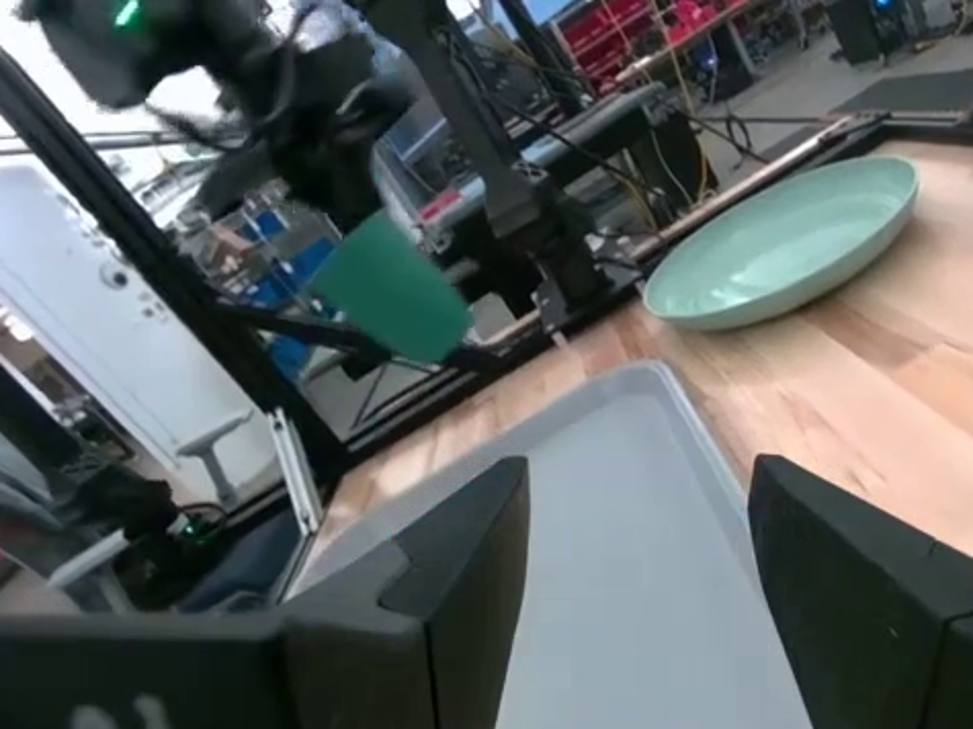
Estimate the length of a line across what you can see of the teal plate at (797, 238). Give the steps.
Real size ~ 24.5 cm
Edges: (655, 315), (916, 177)
Size in pixels = sqrt((916 - 655)**2 + (315 - 177)**2) = 295 px
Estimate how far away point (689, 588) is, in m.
0.338
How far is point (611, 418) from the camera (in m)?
0.542
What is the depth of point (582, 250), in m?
0.742
